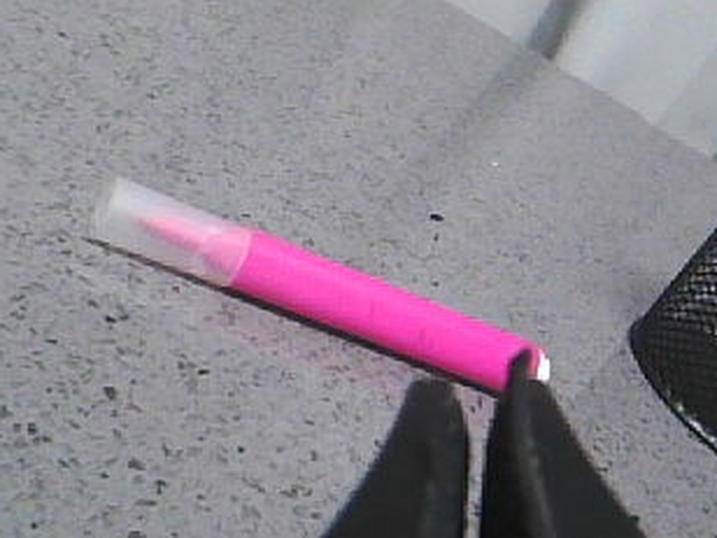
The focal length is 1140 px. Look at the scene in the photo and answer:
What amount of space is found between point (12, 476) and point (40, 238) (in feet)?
0.230

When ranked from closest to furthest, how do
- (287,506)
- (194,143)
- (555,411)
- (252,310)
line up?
1. (555,411)
2. (287,506)
3. (252,310)
4. (194,143)

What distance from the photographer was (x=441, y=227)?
1.265ft

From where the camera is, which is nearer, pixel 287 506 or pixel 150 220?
pixel 287 506

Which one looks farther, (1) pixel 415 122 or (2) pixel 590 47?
(2) pixel 590 47

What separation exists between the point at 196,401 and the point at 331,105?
18.7cm

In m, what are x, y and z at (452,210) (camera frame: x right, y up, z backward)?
(0.033, 0.020, -0.402)

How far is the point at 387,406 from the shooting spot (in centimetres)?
29.0

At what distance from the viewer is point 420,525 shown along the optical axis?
85 mm

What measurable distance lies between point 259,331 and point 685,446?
14.8 cm

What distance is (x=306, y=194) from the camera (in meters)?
0.352

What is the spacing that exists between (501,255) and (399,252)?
0.170 ft

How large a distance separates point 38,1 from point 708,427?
0.806ft

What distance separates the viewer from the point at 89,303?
0.846ft

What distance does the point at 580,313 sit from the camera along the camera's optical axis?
0.390 meters

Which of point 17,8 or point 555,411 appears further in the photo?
point 17,8

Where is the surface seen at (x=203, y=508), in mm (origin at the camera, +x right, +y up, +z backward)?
(-29, -45, -230)

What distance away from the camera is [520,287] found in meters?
0.382

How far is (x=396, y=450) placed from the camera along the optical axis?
3.79 inches

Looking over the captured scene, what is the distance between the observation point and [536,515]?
0.087 meters

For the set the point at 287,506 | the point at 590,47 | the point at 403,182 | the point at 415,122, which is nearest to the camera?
the point at 287,506

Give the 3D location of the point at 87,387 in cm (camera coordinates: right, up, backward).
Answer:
(-5.2, -2.3, -23.7)

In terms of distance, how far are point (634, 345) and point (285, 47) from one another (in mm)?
171
